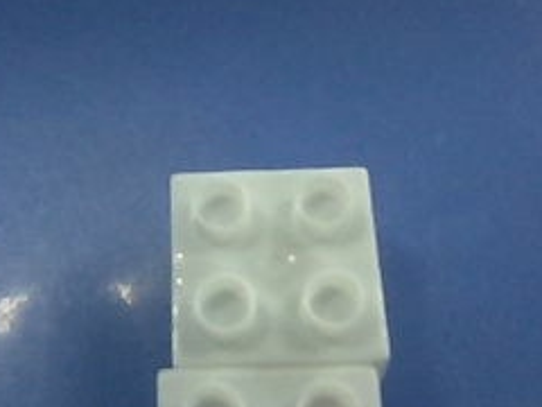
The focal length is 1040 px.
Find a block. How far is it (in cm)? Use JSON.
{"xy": [274, 247], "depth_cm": 15.9}
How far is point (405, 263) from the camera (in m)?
0.181
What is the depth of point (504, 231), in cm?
18.4
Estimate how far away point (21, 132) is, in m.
0.197
